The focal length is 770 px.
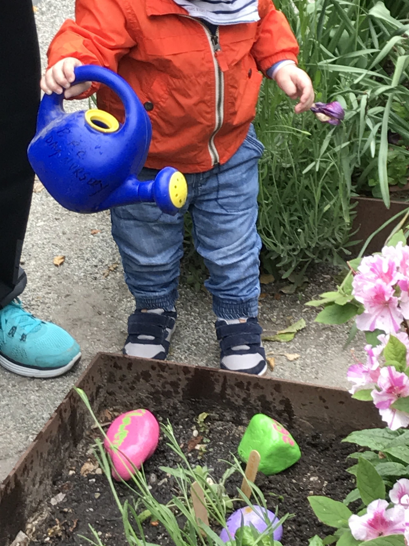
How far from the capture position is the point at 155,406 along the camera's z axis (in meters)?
1.85

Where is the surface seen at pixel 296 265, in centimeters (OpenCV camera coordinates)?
(28, -2, 236)

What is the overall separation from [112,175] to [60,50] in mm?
343

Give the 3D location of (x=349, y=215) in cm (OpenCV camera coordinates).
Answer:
(45, -18, 238)

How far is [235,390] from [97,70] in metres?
0.79

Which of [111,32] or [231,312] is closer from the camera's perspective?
[111,32]

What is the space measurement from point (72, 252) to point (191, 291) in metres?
0.46

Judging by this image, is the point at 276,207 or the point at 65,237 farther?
the point at 65,237

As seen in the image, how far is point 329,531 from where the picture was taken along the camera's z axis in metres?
1.53

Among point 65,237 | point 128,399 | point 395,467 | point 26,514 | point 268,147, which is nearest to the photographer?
point 395,467

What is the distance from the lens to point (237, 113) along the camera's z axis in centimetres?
182

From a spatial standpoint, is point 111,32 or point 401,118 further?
point 401,118

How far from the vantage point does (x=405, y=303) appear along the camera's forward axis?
976 millimetres

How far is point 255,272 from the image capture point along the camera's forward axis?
208cm

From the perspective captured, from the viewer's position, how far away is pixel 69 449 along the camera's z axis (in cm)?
171

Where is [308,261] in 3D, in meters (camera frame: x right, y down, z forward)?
(0.32, -0.03, 2.35)

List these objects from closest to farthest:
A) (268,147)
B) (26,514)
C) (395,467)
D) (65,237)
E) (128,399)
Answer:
(395,467), (26,514), (128,399), (268,147), (65,237)

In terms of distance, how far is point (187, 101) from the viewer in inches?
68.2

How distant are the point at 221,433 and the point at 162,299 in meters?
0.46

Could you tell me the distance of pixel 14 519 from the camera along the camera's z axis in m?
1.52

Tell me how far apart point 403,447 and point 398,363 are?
41cm

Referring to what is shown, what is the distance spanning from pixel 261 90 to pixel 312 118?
6.7 inches

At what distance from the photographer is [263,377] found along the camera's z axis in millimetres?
1757
